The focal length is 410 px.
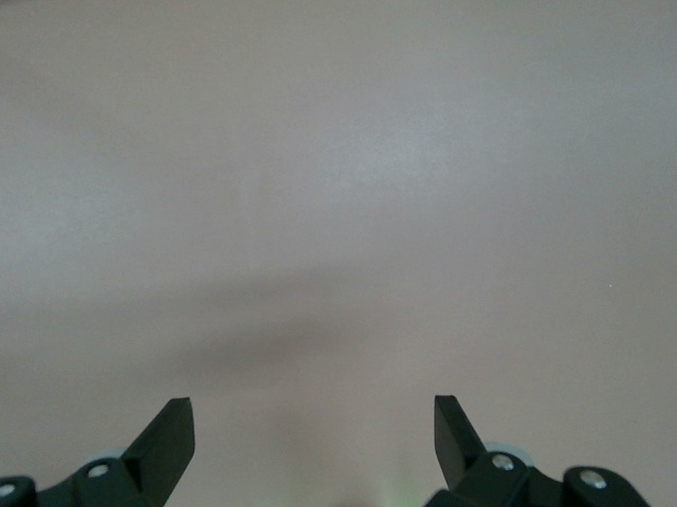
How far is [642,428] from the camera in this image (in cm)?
68.0

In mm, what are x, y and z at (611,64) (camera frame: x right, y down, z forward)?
(409, -288, 612)

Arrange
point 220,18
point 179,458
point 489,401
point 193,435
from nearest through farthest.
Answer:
1. point 179,458
2. point 193,435
3. point 220,18
4. point 489,401

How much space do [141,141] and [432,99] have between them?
0.456 m

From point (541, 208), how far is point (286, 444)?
570 millimetres

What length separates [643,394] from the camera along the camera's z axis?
2.207 ft

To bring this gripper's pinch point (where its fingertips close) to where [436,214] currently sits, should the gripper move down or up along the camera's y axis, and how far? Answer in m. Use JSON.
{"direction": "up", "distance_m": 0.123}

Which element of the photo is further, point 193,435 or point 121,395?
point 121,395

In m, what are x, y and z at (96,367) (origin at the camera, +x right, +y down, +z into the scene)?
(-0.410, 0.188, 0.680)

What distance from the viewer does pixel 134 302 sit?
0.666 metres

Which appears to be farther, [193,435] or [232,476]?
[232,476]

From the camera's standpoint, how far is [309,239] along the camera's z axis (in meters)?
0.651

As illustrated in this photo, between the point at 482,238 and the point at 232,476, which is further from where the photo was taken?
the point at 232,476

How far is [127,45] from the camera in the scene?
0.621 metres

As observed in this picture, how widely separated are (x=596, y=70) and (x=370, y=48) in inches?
13.50

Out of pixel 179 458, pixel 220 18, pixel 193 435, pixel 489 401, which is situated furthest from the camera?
pixel 489 401

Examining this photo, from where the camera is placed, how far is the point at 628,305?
25.80 inches

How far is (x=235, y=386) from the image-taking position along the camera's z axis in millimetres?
682

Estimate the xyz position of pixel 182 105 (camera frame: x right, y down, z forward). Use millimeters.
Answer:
(-246, -233, 630)

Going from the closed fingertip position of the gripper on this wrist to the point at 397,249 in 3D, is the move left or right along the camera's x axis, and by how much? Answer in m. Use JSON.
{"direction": "right", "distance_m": 0.100}

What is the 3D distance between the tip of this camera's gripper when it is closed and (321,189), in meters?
0.505

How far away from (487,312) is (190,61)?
608 millimetres

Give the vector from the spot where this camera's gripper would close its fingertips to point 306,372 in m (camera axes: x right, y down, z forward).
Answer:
(-0.047, 0.134, 0.513)

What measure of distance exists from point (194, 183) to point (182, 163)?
36 mm

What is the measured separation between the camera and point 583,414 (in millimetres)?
679

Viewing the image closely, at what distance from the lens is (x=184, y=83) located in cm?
62.6

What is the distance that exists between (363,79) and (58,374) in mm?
695
